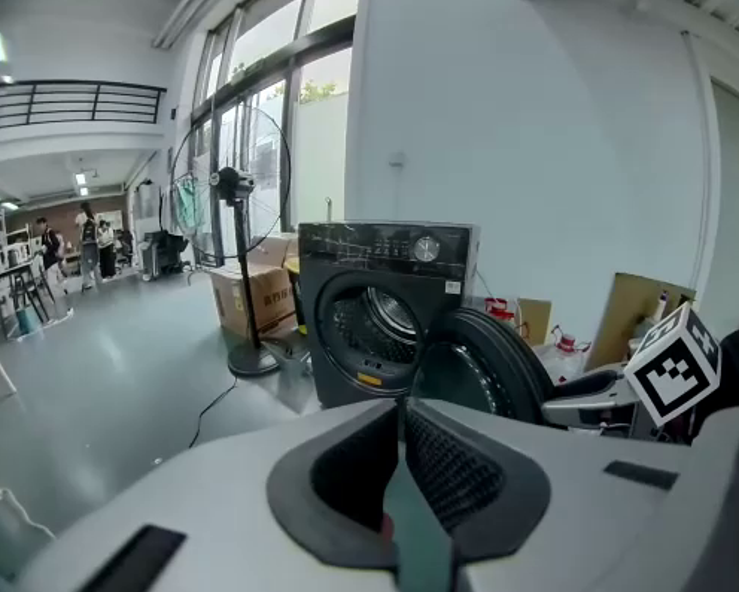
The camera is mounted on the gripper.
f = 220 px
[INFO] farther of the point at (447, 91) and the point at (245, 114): the point at (245, 114)
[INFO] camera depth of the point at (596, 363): 0.93 m
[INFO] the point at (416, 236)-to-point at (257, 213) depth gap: 1.98 m
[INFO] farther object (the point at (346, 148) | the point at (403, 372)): the point at (346, 148)
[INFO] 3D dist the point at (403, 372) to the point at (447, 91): 1.55 m
